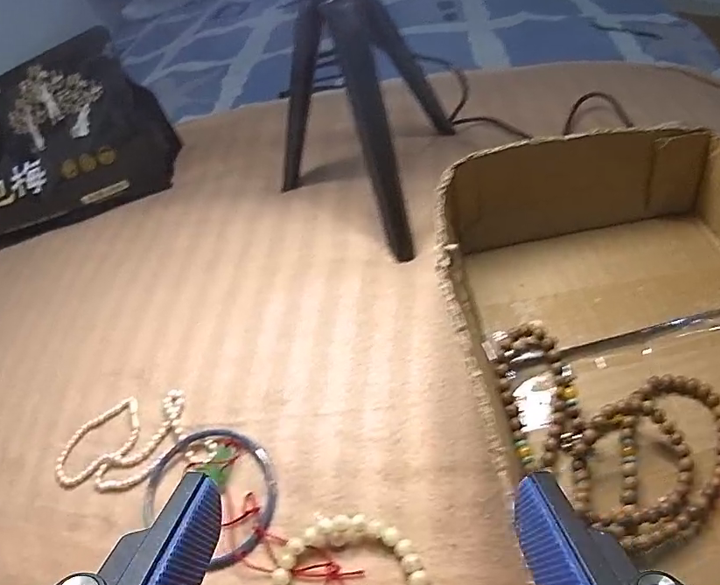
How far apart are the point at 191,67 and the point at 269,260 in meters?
0.44

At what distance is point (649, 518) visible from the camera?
16.9 centimetres

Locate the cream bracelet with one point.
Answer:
[351, 581]

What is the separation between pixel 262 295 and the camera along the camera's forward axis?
31.8 centimetres

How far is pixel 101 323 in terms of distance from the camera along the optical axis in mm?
335

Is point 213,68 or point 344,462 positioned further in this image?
point 213,68

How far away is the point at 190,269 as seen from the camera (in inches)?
13.80

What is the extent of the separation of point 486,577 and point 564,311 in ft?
0.43

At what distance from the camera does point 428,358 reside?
262 mm

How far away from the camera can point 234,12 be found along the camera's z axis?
0.80 m

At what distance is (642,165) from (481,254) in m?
0.11

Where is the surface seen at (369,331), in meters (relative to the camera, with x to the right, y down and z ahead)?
(0.005, 0.021, 0.282)

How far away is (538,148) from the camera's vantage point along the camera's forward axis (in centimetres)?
25.6

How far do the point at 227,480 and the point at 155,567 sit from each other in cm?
17.0

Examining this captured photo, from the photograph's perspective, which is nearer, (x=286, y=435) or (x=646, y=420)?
(x=646, y=420)

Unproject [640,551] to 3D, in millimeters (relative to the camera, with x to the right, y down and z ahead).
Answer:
(107, 96, 167)

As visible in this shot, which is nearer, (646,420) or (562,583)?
(562,583)

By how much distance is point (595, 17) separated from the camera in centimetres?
53.4

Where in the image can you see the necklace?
(117, 446)
